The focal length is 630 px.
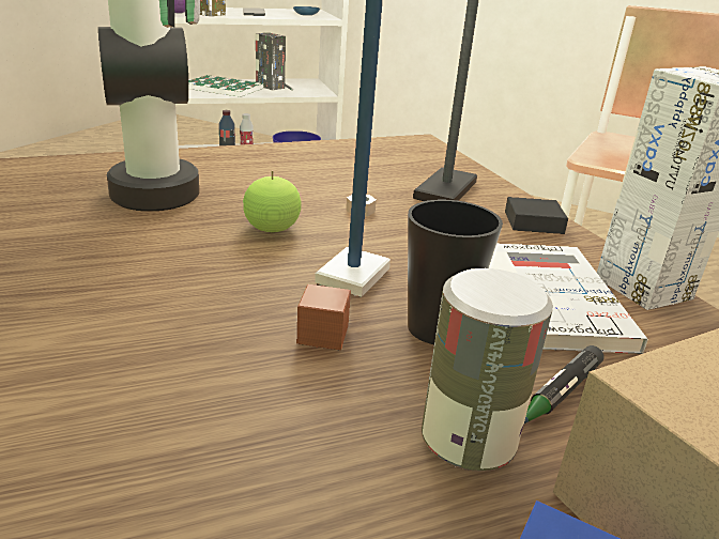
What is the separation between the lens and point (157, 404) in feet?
1.499

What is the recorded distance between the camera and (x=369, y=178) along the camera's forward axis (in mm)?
916

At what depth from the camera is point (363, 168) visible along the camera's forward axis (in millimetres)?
588

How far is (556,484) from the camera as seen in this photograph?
410 millimetres

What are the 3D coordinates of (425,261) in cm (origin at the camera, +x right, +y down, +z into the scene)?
(5.3, -0.6, 51.5)

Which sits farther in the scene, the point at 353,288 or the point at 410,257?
the point at 353,288

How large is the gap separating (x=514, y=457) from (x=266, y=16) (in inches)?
75.31

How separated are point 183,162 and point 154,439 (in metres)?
0.480

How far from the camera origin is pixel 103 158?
0.915 m

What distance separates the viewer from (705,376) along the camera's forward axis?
1.225ft

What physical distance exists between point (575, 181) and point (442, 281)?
4.914 ft

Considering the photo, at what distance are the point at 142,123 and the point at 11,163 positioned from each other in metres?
0.283

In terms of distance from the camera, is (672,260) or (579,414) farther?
(672,260)

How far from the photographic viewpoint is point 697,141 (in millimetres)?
560

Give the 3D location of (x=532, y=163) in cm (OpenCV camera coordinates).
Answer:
(76.1, -47.1, 285.5)

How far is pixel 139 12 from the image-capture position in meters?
0.675

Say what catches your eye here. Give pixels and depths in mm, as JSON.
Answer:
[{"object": "can", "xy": [484, 367], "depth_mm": 382}, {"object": "box", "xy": [536, 215], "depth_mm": 774}, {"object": "cup", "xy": [444, 255], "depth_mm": 503}]

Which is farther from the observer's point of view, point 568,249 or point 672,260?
point 568,249
